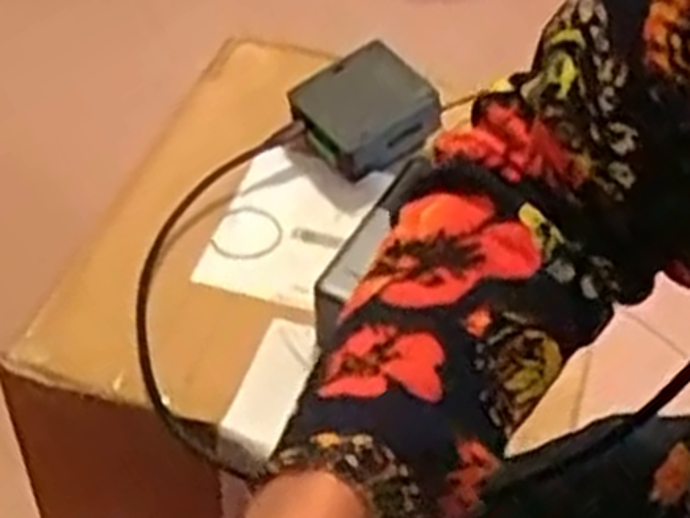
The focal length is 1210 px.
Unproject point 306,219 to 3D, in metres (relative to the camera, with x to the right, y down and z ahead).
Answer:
(-0.025, -0.025, 0.775)

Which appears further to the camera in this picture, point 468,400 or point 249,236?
point 249,236

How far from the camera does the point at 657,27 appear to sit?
0.330 metres

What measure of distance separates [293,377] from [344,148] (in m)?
0.160

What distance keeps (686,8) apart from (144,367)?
445 millimetres

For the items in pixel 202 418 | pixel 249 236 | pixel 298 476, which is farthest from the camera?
pixel 249 236

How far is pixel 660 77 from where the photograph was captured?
336mm

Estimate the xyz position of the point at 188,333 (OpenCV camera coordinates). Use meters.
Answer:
(-0.091, 0.043, 0.708)

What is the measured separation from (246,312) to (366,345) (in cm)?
38.0

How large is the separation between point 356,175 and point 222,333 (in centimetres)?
14.3

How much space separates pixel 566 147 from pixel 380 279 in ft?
0.229

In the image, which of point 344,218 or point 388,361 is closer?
point 388,361

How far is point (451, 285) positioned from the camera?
357 millimetres

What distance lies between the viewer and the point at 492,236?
36.6cm

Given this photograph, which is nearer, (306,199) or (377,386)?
(377,386)

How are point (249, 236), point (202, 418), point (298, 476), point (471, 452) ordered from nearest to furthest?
1. point (298, 476)
2. point (471, 452)
3. point (202, 418)
4. point (249, 236)

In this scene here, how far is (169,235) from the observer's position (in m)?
0.751

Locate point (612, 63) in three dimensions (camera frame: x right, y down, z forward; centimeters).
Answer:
(7.8, -5.7, 35.0)

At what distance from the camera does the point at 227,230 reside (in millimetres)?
770

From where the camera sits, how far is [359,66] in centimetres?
79.4

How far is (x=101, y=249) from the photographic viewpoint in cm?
73.8

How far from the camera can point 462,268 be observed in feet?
1.181

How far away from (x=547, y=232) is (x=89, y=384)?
385 mm
